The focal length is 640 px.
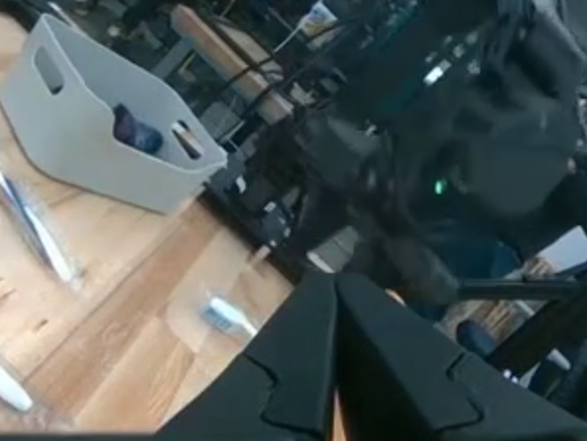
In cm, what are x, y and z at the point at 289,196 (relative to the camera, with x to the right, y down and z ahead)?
(-0.5, -3.0, 79.4)

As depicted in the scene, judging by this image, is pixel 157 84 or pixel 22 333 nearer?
pixel 22 333

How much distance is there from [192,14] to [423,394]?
2144 millimetres

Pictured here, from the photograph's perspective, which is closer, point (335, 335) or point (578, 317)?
point (335, 335)

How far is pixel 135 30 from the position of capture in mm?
4536

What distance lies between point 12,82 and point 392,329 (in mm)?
549

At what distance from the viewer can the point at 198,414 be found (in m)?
0.062

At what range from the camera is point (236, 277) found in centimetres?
67.4

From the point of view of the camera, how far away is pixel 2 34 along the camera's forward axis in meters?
0.680

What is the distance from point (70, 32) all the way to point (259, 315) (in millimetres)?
327

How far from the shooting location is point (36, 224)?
44.6cm

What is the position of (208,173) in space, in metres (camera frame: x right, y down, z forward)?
(-0.085, -0.048, 0.639)

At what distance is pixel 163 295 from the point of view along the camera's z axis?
530 mm

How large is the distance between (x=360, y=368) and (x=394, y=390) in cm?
1.4

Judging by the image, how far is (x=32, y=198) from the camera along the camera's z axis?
481 mm

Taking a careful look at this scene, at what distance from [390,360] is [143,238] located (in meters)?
0.525

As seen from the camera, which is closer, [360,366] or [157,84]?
[360,366]

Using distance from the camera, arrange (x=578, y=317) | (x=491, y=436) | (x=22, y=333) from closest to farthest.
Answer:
(x=491, y=436)
(x=22, y=333)
(x=578, y=317)

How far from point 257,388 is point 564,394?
11.173 feet

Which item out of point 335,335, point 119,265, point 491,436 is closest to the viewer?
point 491,436

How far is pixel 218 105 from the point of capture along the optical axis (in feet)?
9.992

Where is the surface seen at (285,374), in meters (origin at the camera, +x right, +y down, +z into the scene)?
(-0.001, 0.016, 0.070)

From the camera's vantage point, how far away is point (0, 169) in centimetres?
46.8
